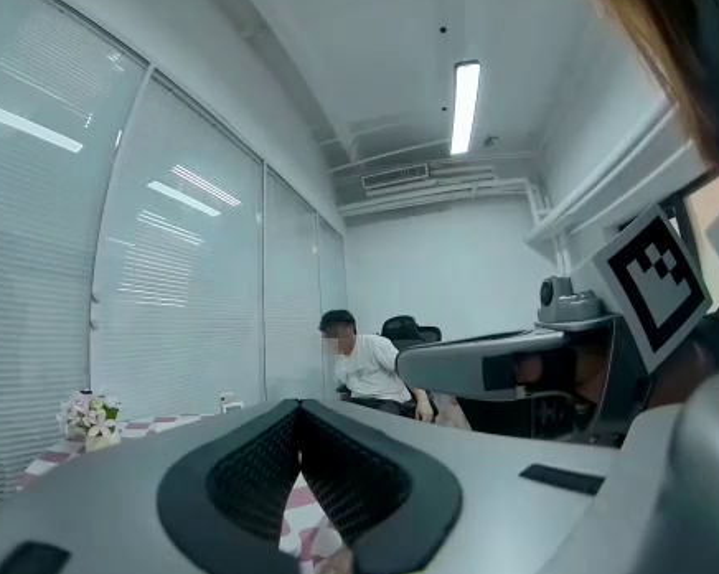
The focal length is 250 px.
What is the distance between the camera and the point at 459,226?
12.802 feet

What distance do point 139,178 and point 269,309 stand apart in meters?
1.160

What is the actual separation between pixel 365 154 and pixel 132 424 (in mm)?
3810

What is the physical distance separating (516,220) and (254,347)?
13.717ft

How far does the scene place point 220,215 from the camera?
1231 mm

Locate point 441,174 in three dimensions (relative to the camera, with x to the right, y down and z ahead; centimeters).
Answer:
(122.5, -160.2, 347.4)

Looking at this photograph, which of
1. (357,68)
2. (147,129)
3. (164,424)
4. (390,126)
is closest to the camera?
(164,424)

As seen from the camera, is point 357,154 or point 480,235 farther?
point 480,235

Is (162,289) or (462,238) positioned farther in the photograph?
(462,238)

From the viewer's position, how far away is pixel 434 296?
149.35 inches

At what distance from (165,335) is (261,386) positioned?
807mm

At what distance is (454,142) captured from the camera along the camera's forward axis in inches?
98.29

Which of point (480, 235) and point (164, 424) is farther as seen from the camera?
point (480, 235)

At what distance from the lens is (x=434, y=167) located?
3470 millimetres

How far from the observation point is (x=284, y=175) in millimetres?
2060

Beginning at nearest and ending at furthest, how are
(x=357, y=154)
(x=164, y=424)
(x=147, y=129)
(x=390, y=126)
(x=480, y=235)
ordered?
(x=164, y=424) → (x=147, y=129) → (x=390, y=126) → (x=357, y=154) → (x=480, y=235)

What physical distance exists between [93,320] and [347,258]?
362.3 centimetres

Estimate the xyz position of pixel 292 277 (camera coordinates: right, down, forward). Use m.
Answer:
(-0.563, -0.077, 2.065)

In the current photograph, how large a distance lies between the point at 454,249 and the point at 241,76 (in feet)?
11.527

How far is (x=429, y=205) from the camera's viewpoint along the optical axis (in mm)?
4026

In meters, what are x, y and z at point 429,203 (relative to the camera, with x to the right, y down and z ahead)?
(1.173, -1.339, 4.032)

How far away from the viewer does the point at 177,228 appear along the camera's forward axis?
93.1 cm

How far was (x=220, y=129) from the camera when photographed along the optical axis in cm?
126.7
